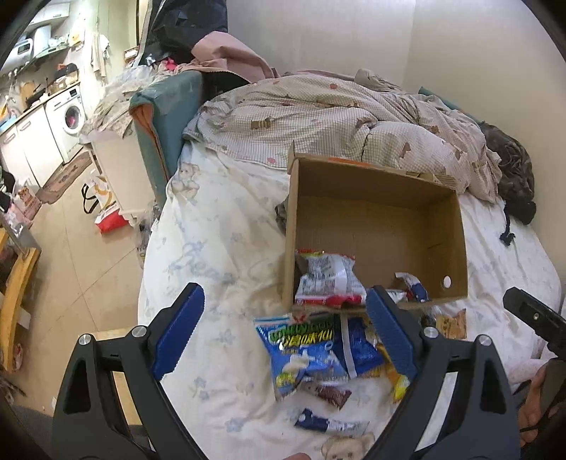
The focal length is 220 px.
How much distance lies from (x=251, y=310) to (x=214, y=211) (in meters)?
0.212

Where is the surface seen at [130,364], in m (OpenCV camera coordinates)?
(-0.051, 0.045, 0.047)

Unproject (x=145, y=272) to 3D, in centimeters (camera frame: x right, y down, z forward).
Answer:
(-24.0, 7.9, 31.7)

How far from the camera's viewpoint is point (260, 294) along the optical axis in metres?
0.304

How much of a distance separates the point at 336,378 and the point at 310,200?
273 millimetres

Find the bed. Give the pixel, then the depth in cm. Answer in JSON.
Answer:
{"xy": [219, 247], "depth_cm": 35.4}

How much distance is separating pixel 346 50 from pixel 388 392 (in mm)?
1839

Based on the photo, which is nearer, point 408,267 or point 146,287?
point 146,287

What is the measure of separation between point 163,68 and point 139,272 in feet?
2.848

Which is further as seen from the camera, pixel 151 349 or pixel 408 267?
pixel 408 267

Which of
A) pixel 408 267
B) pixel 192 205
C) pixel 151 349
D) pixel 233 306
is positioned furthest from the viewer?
pixel 192 205

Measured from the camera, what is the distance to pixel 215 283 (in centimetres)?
30.9

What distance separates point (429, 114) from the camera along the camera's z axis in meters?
0.557

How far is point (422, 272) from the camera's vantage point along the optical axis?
33.9 centimetres

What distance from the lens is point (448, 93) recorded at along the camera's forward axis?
97.5cm

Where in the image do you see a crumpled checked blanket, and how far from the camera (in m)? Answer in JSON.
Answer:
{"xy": [318, 120], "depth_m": 0.559}

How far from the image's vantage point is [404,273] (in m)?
0.331

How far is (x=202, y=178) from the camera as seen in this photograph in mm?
484

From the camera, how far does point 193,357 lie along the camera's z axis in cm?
23.0

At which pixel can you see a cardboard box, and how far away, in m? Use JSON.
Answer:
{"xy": [374, 226], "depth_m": 0.359}
